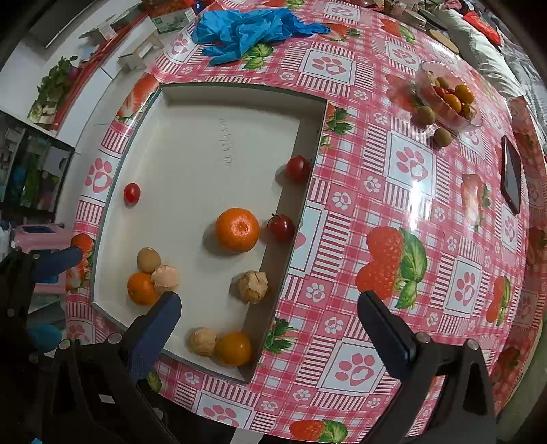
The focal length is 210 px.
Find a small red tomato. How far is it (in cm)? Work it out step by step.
Location: (280, 225)
Edge pixels: (272, 234), (291, 219)
Size in the image = sqrt((291 - 272)^2 + (234 - 219)^2) = 24 px
True size: about 2.1 cm
Depth = focal length * true size / size in the image = 210 * 2.1 / 24 = 18.4 cm
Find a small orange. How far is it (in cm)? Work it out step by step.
Location: (238, 229)
Edge pixels: (238, 208), (238, 252)
Size in the image = 252 - 208 = 44 px
True size: about 3.8 cm
Depth = focal length * true size / size in the image = 210 * 3.8 / 44 = 18.1 cm
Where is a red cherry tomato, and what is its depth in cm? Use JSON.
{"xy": [132, 191], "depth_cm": 20.3}
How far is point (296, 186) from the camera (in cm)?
20.4
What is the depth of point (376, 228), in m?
0.20
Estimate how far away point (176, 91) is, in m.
0.21
